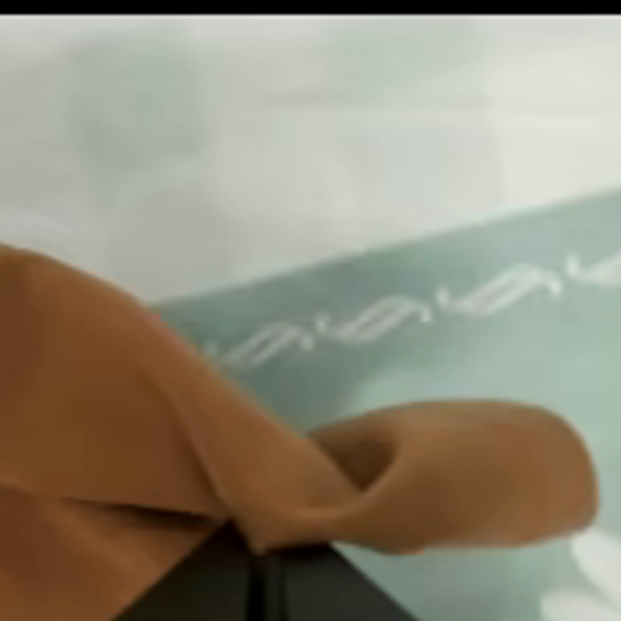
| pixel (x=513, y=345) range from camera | 25.2 cm |
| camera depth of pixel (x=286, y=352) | 26.6 cm |
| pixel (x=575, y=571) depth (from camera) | 25.3 cm |
